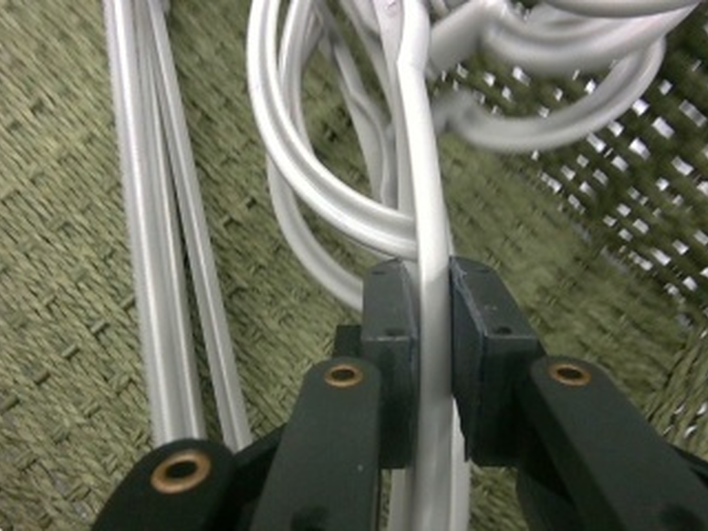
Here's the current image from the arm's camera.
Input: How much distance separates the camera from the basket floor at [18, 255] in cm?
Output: 20.0
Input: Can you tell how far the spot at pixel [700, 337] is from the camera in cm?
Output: 19.7
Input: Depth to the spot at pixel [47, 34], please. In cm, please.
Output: 23.1
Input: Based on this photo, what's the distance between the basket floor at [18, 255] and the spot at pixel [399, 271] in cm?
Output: 18.0
